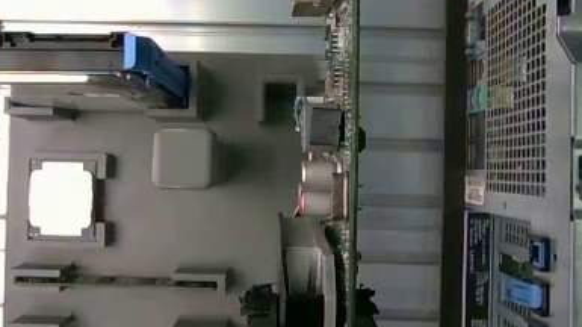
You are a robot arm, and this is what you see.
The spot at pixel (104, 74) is 14.8 centimeters above the work surface.
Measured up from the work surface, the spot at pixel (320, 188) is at 26.7 centimeters.
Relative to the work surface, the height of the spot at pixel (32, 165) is 2.1 centimeters.
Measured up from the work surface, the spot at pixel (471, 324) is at 0.0 centimeters.
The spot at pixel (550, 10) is 13.5 centimeters above the work surface.
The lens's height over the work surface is 41.5 centimeters.
